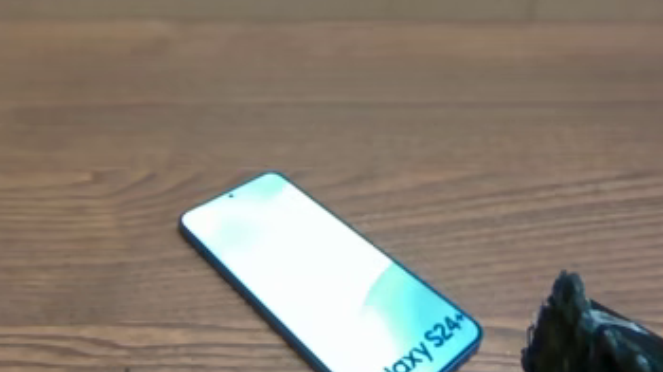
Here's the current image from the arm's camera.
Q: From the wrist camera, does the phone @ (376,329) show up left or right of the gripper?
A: Right.
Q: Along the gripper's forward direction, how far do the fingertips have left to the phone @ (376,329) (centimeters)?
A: 14.0 cm.
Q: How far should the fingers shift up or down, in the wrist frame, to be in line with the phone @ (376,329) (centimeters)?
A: Down: 14.9 cm.
